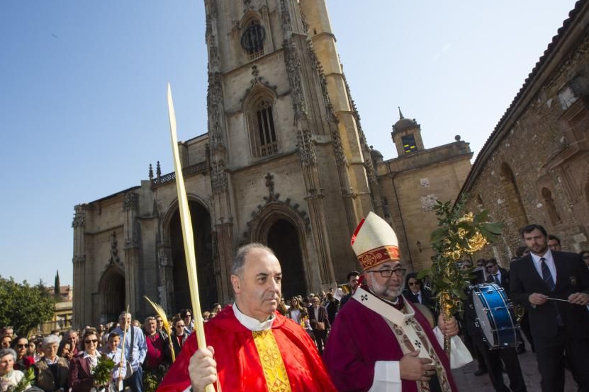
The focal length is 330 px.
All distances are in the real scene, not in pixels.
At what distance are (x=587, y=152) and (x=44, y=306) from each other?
3975 centimetres

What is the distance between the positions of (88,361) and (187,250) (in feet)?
16.1

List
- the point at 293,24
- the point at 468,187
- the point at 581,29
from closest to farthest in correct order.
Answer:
the point at 581,29
the point at 468,187
the point at 293,24

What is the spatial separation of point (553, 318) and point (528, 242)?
73 cm

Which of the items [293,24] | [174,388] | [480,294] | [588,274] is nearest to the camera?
[174,388]

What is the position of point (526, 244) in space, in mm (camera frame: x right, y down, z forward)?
(2349, 498, 3471)

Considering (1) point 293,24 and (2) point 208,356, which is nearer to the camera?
(2) point 208,356

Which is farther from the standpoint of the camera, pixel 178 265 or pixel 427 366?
pixel 178 265

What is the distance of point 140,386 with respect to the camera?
5.74 m

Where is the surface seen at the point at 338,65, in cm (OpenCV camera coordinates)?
(259, -781, 2043)

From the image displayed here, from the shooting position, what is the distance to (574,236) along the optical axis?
7109 millimetres

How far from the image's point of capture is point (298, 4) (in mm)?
18672

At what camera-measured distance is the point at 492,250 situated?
43.9 ft

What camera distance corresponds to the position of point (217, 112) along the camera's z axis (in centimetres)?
1770

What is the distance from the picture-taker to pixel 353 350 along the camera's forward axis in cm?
207

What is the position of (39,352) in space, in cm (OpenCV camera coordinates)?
(-447, 273, 553)

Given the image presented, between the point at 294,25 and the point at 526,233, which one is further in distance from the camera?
the point at 294,25

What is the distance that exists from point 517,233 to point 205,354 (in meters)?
11.0

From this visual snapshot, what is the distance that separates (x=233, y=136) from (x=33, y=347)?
1366 cm

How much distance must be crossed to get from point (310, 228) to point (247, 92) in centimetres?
856

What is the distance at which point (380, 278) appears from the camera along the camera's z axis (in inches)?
92.1

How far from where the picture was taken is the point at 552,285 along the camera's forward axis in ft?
11.0

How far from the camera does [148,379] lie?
19.5ft
